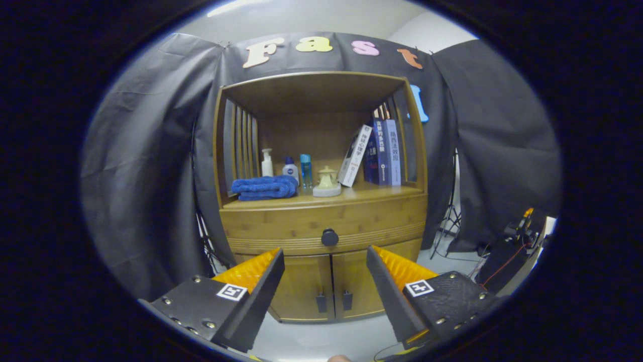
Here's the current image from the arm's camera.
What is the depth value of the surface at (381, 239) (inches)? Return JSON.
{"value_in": 15.2}
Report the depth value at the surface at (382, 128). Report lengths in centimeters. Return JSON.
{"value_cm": 51.7}
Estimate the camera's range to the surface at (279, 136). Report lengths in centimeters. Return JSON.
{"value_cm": 68.9}
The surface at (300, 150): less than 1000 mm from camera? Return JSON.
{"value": true}
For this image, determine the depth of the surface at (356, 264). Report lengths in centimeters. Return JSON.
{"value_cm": 39.0}
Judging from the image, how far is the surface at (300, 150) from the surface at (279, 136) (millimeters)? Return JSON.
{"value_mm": 125}
